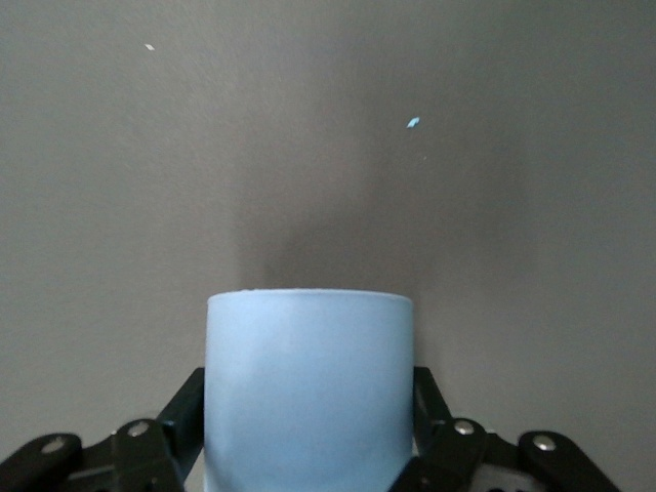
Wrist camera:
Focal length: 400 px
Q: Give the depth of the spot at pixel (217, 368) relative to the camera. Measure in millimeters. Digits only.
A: 126
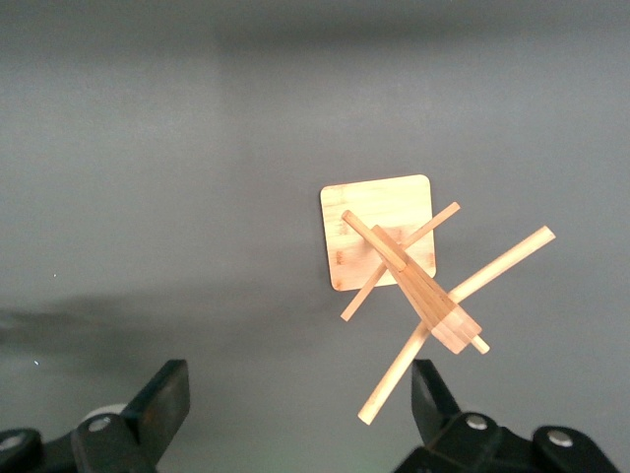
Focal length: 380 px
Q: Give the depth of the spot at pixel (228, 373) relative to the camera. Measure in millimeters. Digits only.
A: 620
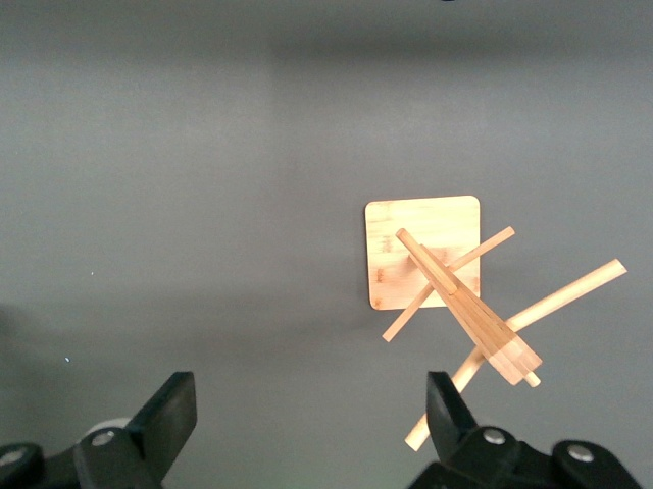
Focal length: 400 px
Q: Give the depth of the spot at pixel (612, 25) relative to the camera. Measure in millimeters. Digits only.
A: 519
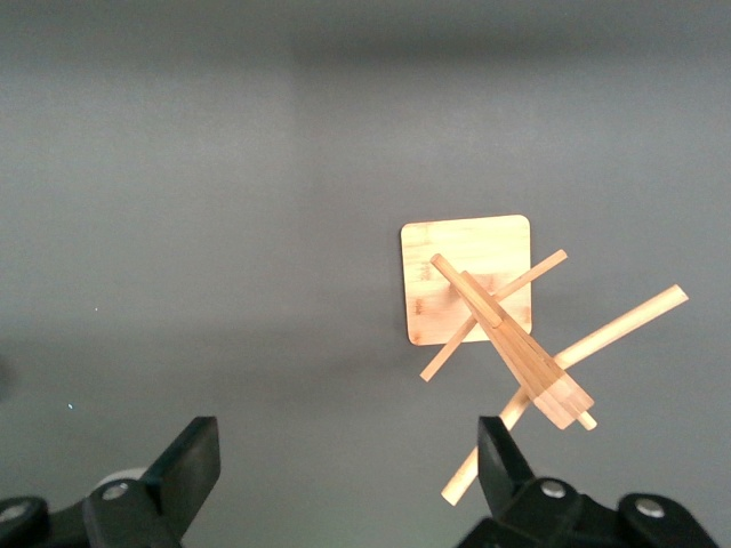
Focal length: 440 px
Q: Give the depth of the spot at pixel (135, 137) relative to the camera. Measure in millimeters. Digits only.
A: 560
